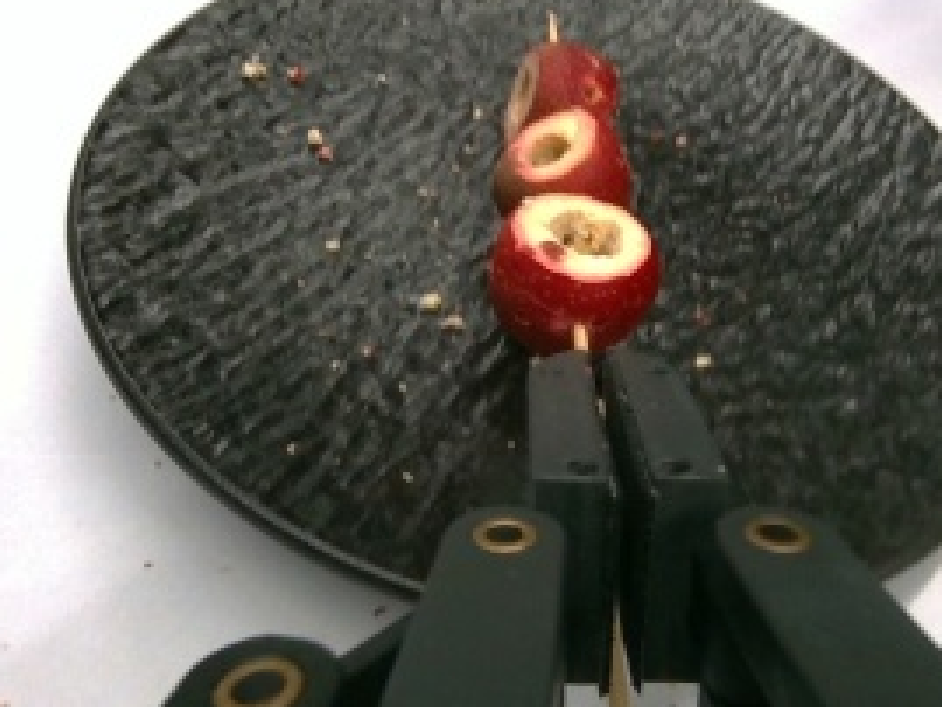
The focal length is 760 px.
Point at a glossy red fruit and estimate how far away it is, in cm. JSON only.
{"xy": [576, 264], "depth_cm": 11.7}
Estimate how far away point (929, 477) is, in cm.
13.7
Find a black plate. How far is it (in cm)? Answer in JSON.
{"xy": [334, 407], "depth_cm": 13.4}
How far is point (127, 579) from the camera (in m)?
0.13
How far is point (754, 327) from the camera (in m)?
0.17
